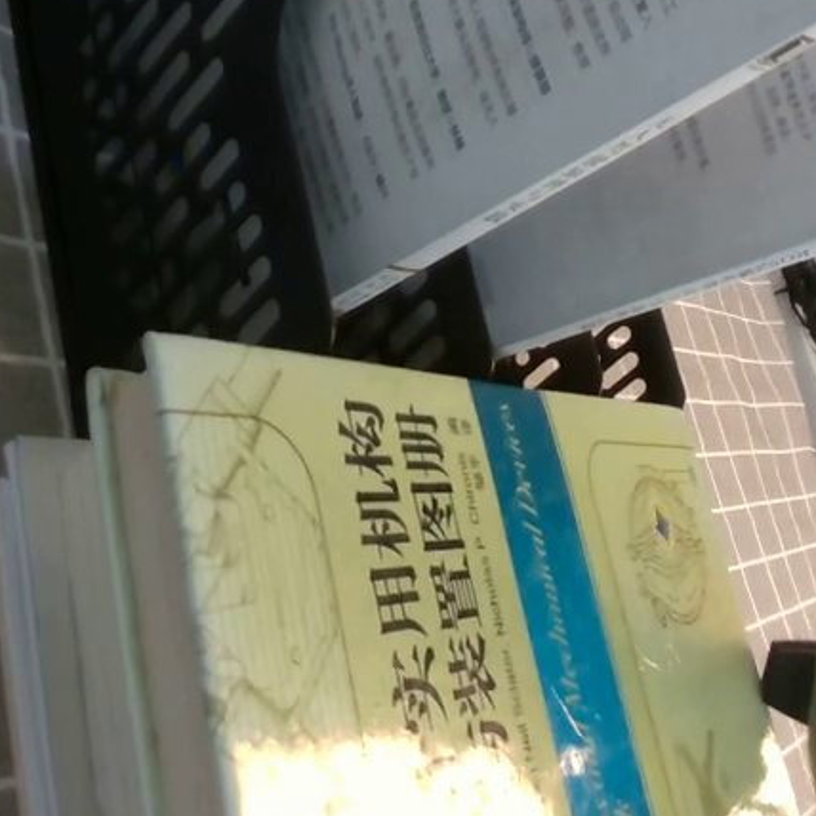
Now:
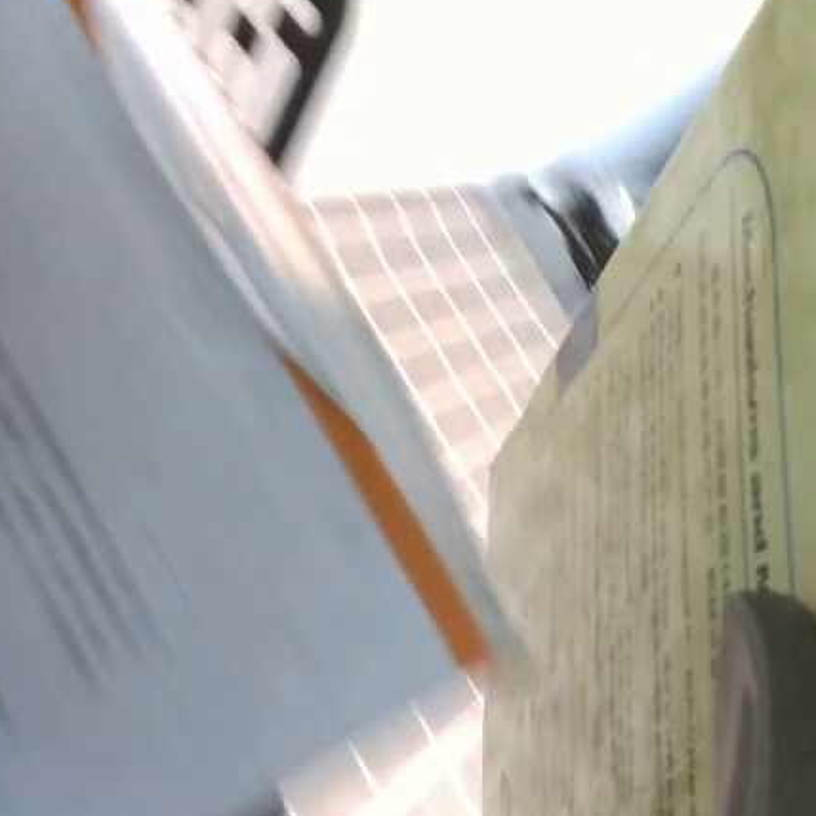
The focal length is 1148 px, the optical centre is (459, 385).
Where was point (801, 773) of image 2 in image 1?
on the gripper
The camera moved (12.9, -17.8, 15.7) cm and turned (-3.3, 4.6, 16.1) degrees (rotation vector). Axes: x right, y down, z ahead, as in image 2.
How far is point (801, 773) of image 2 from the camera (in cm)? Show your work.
In image 1: it moves with the camera, so can't triangulate
Depth: about 7.7 cm
